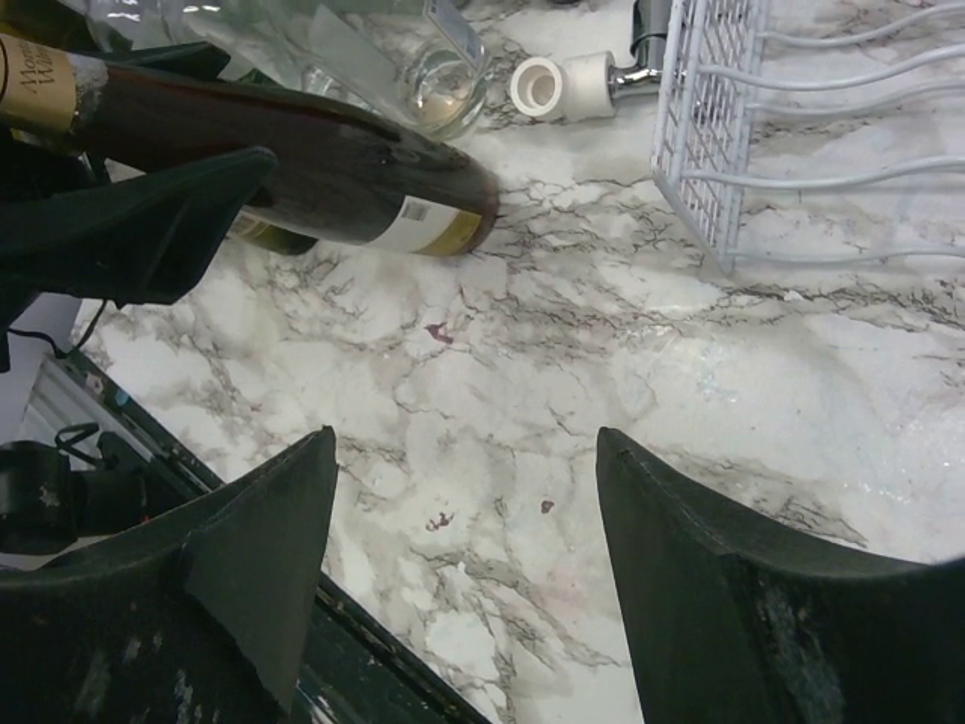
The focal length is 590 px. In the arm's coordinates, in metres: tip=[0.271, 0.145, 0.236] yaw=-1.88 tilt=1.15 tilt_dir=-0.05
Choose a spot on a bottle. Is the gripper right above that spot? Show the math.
Bottle: at (356, 180)
Where the gripper would land: (674, 468)
Offset right in the picture ≈ -0.115 m
Offset up in the picture ≈ 0.145 m
Picture right, in the arm's axes = (cos(yaw), sin(yaw)) = (cos(-1.88), sin(-1.88)) = (-0.304, -0.953)
Picture up, in the arm's axes = (-sin(yaw), cos(yaw)) = (0.953, -0.304)
Move = offset right × picture right + offset up × picture up = -0.115 × (-0.304, -0.953) + 0.145 × (0.953, -0.304) = (0.173, 0.066) m
Target = tip + move = (0.271, 0.145) + (0.173, 0.066) = (0.444, 0.211) m
Distance to move = √(0.173² + 0.066²) = 0.185 m
Lined up (within 0.02 m)? 0.185 ≥ 0.02, so no
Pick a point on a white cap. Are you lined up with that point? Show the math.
White cap: at (548, 91)
Where the gripper would land: (674, 468)
Offset right in the picture ≈ -0.046 m
Offset up in the picture ≈ 0.229 m
Picture right, in the arm's axes = (cos(yaw), sin(yaw)) = (cos(-1.88), sin(-1.88)) = (-0.304, -0.953)
Picture up, in the arm's axes = (-sin(yaw), cos(yaw)) = (0.953, -0.304)
Move = offset right × picture right + offset up × picture up = -0.046 × (-0.304, -0.953) + 0.229 × (0.953, -0.304) = (0.232, -0.026) m
Target = tip + move = (0.271, 0.145) + (0.232, -0.026) = (0.503, 0.119) m
Distance to move = √(0.232² + (-0.026)²) = 0.233 m
Lined up (within 0.02 m)? 0.233 ≥ 0.02, so no
